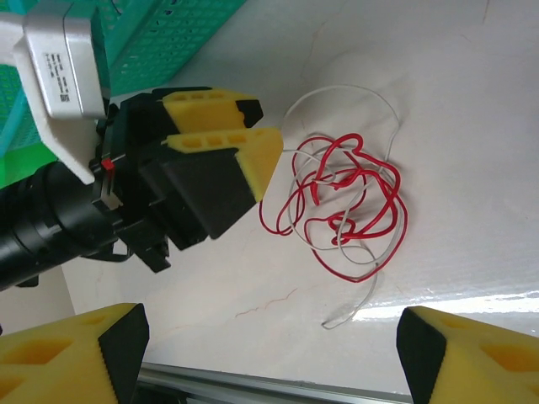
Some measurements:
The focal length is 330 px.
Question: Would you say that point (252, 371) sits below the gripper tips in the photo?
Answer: yes

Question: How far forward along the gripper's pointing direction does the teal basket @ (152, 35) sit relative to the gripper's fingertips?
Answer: 19.4 centimetres

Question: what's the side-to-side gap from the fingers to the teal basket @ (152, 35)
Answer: 8.6 centimetres left

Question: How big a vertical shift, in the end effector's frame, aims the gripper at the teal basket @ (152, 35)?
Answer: 7.3 centimetres up

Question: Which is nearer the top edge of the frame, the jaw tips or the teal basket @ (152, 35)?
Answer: the teal basket @ (152, 35)

